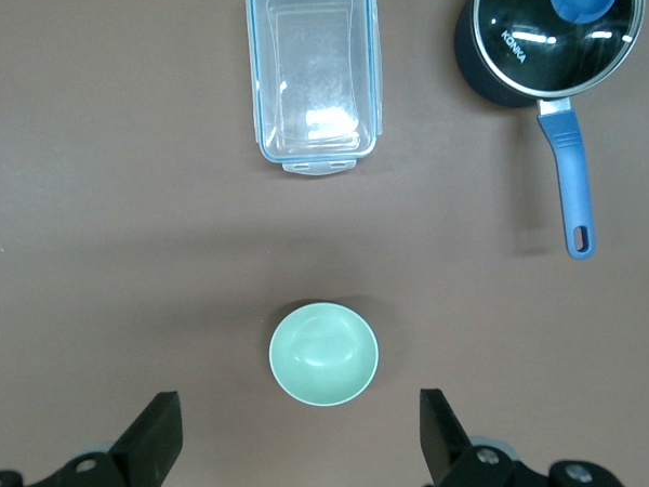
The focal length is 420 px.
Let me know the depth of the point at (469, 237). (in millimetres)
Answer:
Its depth is about 542 mm.
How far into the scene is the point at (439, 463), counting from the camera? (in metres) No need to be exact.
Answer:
The camera is 0.12 m from the point at (439, 463).
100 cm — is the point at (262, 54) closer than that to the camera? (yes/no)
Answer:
yes
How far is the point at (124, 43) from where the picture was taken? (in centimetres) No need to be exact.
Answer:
About 52 cm.
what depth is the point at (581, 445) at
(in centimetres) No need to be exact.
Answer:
It's 58 cm away.
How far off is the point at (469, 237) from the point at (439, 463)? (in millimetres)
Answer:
My estimate is 454 mm.
